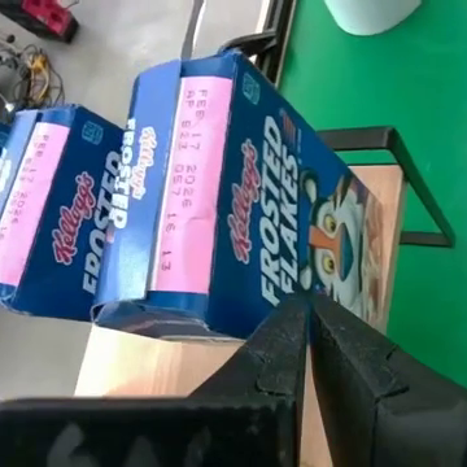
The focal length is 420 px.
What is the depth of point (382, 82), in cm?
39.3
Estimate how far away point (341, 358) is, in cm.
7.3
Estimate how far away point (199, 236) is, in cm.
9.6
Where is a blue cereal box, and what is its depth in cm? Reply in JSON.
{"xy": [29, 267], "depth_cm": 13.4}
